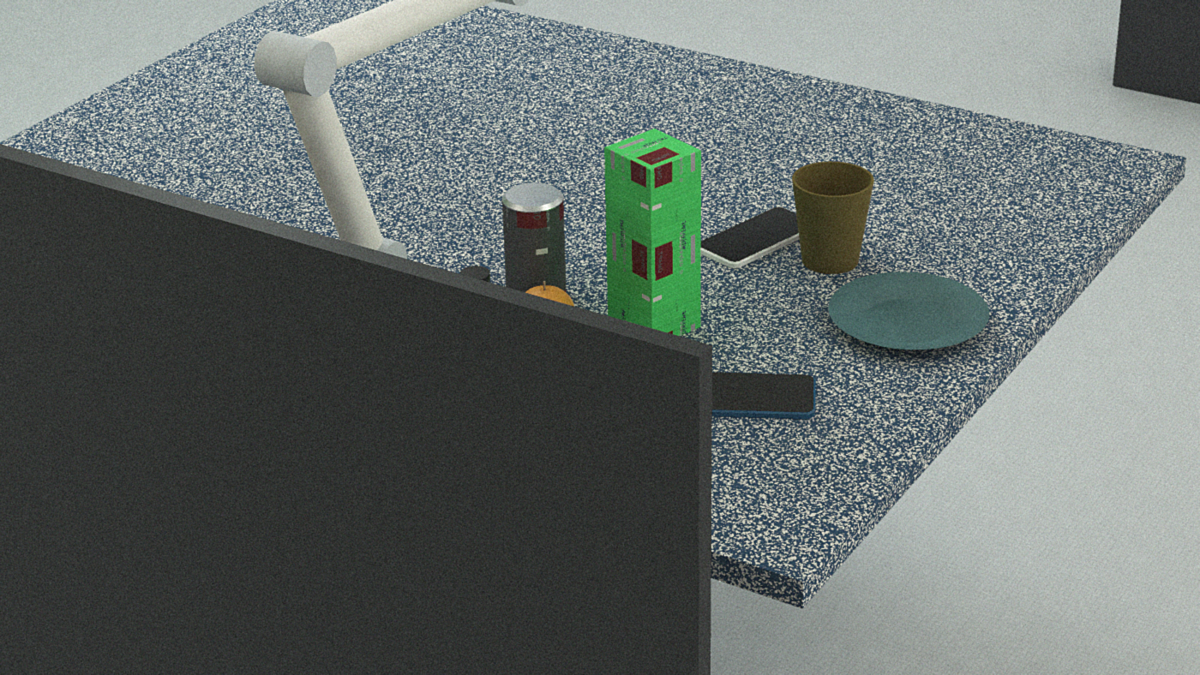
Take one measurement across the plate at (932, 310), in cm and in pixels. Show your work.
Actual span ≈ 16.9 cm
Edges: (829, 310), (988, 310)
Apparent span = 988 - 829 = 159 px
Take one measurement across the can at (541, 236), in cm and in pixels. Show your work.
Actual span ≈ 6.4 cm
Edges: (504, 238), (564, 236)
Apparent span = sqrt((564 - 504)^2 + (238 - 236)^2) = 60 px
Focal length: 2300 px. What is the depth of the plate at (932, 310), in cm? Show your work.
Distance from the camera = focal length * actual span / apparent span = 2300 * 16.9 / 159 = 244.5 cm
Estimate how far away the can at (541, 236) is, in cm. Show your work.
Distance from the camera = focal length * actual span / apparent span = 2300 * 6.4 / 60 = 245.3 cm
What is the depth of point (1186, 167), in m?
4.42
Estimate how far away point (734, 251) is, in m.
2.59
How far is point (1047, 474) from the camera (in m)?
3.50
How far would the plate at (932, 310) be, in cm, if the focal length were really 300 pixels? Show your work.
Distance from the camera = focal length * actual span / apparent span = 300 * 16.9 / 159 = 31.9 cm
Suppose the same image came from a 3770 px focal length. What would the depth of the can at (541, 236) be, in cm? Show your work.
Distance from the camera = focal length * actual span / apparent span = 3770 * 6.4 / 60 = 402.1 cm
